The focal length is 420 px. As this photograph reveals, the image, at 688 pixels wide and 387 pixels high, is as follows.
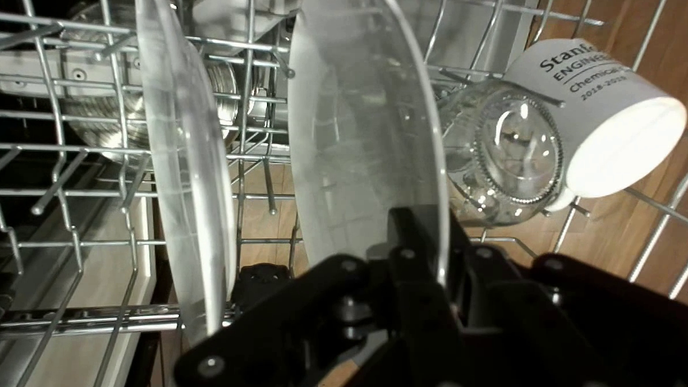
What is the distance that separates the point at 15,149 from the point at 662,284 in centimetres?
177.0

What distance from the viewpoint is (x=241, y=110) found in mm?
317

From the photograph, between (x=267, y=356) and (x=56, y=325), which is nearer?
(x=267, y=356)

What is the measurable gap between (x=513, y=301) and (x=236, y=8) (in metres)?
0.283

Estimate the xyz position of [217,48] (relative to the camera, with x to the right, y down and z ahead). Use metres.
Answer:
(-0.083, -0.095, 0.278)

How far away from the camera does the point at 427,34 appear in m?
0.715

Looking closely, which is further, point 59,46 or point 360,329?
point 59,46

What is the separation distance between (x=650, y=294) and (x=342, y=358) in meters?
0.082

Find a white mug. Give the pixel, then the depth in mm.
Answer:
(604, 114), 254 mm

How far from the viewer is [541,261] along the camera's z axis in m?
0.122

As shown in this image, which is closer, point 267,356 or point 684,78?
point 267,356

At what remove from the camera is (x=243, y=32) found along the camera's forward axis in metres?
0.311

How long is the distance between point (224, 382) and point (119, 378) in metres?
0.681

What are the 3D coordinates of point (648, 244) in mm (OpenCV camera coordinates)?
(222, 37, 305)

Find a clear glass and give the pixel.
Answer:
(513, 149)

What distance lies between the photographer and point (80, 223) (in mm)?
515

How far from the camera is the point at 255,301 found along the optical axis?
1.177 feet

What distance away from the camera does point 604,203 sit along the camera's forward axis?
1.219 metres

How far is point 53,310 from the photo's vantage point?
0.323 metres
